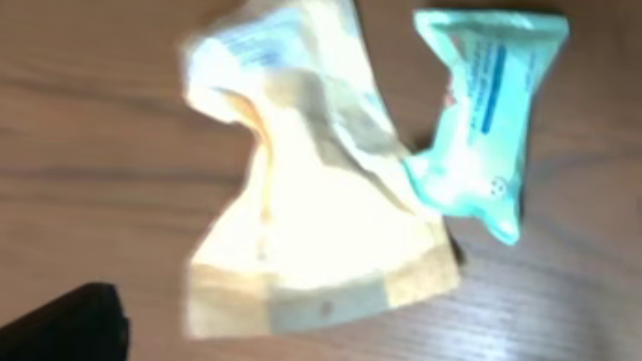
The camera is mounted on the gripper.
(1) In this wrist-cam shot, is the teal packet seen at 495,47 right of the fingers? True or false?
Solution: True.
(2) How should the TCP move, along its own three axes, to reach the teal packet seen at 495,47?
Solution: Right: 5.2 centimetres / down: 4.6 centimetres / forward: 24.3 centimetres.
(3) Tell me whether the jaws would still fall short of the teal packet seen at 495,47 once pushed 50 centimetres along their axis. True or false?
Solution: False.
